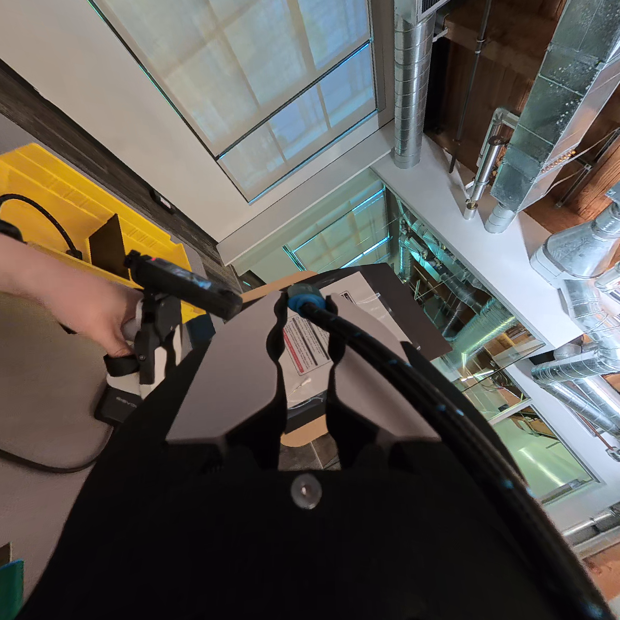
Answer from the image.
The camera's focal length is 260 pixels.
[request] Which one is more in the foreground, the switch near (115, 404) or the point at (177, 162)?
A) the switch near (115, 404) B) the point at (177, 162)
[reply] A
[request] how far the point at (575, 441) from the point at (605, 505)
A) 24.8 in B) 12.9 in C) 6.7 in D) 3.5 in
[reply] A
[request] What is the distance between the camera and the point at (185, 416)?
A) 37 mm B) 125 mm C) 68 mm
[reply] C
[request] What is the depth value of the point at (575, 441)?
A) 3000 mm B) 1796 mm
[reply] A
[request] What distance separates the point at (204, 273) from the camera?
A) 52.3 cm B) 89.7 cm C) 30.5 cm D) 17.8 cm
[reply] B
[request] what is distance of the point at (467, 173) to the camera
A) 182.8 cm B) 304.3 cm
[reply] B
